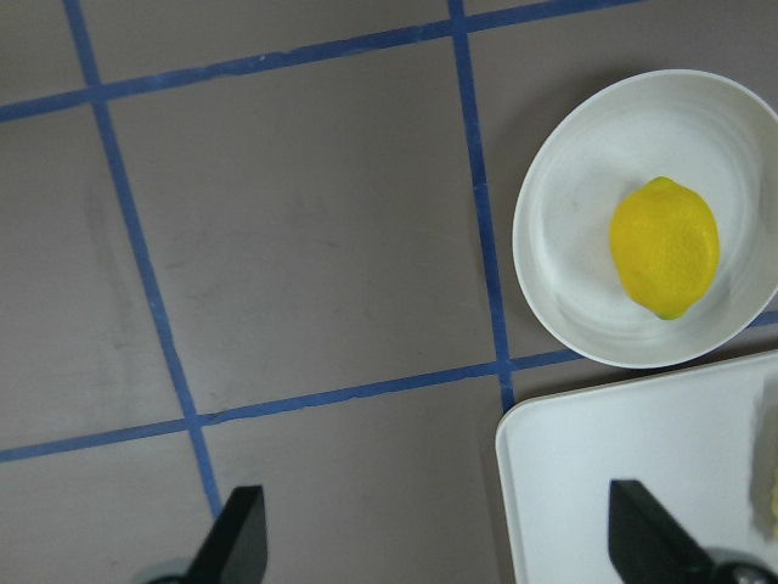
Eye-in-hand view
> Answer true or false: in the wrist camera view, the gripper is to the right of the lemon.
false
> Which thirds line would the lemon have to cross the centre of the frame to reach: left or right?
left
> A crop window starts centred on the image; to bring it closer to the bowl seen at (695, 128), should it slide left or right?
right
